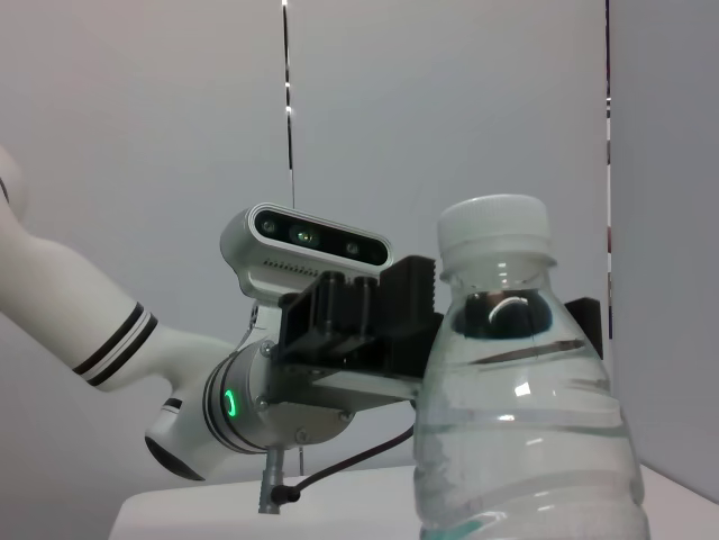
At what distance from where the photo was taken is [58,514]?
2.619 ft

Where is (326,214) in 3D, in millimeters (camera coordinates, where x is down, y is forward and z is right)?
(-70, 818, -49)

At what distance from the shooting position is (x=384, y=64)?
81.3cm

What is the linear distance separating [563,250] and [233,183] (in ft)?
1.371

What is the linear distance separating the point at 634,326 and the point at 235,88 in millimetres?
543

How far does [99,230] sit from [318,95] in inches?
11.67

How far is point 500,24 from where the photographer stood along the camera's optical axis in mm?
830

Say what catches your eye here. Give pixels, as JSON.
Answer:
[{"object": "bottle", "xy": [521, 405]}]

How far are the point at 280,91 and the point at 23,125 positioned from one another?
0.939 ft

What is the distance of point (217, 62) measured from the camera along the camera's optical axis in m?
0.786

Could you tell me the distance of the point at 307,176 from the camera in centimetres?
81.1

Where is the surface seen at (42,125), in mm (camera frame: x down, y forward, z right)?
(-163, 764, -361)

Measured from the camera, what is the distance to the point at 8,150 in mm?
761

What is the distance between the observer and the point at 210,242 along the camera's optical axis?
31.51 inches

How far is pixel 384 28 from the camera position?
2.658 ft
